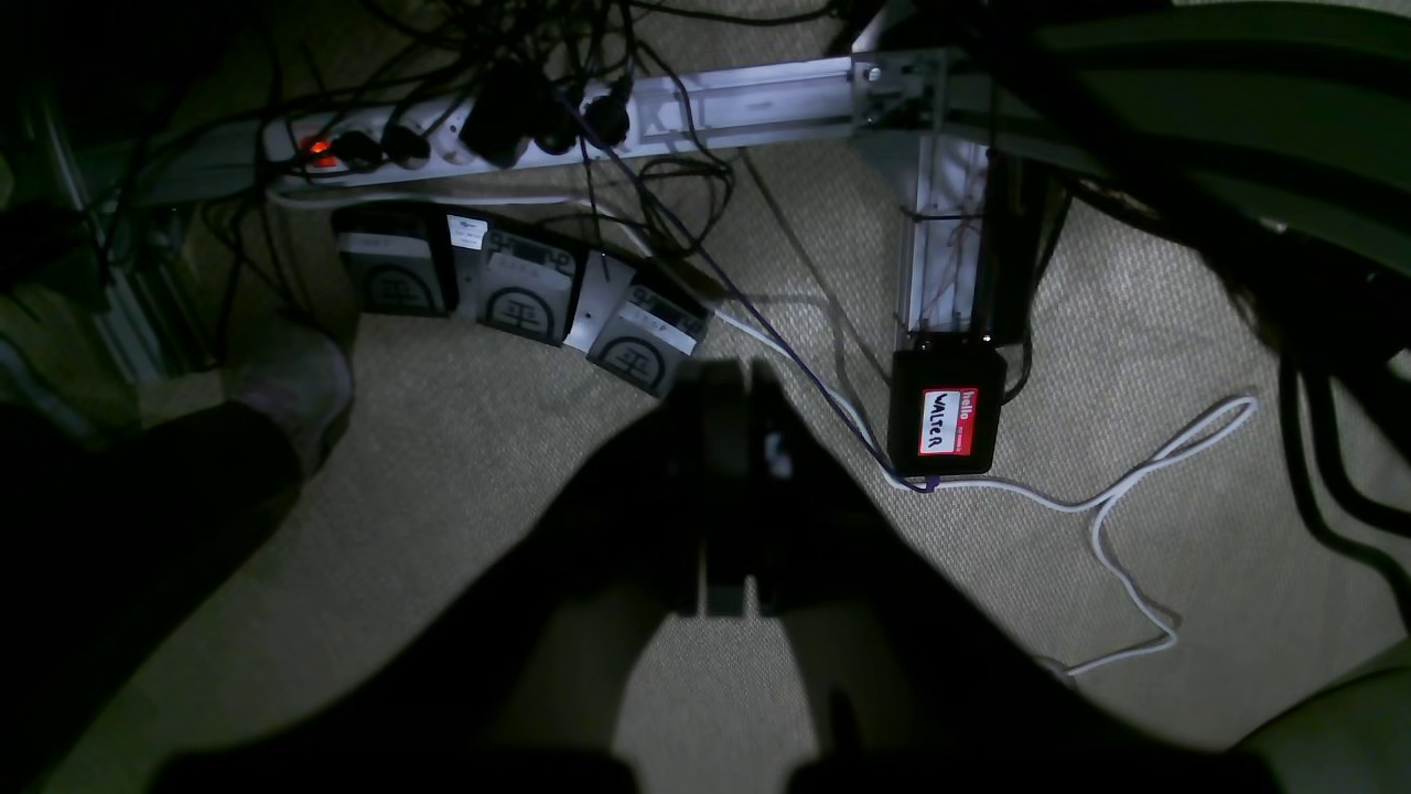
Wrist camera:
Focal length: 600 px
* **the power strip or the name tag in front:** the power strip
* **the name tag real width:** 5.0 centimeters
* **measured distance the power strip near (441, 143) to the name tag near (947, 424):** 49.1 centimeters
